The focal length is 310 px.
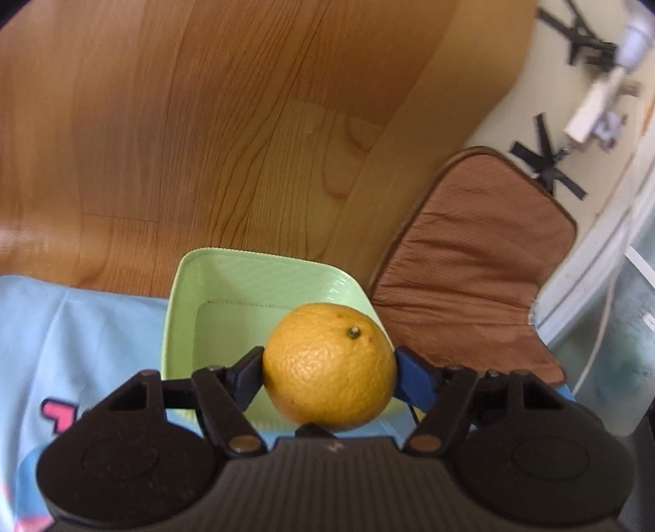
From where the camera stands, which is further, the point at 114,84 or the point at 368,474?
the point at 114,84

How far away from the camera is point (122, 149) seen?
0.190 m

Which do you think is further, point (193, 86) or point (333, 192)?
point (333, 192)

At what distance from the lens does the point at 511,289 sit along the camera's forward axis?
44.7cm

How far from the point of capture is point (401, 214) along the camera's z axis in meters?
0.321

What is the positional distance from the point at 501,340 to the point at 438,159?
0.938 ft

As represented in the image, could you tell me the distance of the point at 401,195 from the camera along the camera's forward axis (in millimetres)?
303

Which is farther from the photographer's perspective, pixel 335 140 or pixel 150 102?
pixel 335 140

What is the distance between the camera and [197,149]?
214 millimetres

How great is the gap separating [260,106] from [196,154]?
0.066 meters

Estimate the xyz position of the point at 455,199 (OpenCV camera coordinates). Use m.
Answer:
(0.129, -0.087, 0.303)

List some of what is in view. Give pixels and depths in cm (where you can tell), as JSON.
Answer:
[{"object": "brown cushioned chair seat", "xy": [475, 262], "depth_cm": 37.2}, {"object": "pale green square plastic basket", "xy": [182, 294], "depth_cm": 21.7}, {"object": "light blue cloth", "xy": [82, 327], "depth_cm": 18.6}, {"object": "pitted skin", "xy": [329, 366]}, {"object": "wooden floor", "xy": [204, 122], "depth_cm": 19.8}]

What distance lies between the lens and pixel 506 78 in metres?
0.199

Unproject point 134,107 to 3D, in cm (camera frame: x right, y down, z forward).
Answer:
(-15.6, -13.4, 16.9)

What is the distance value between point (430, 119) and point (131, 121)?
253mm

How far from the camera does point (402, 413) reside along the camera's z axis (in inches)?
9.99

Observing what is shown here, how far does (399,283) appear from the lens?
1.187 ft

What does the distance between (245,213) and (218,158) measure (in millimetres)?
63
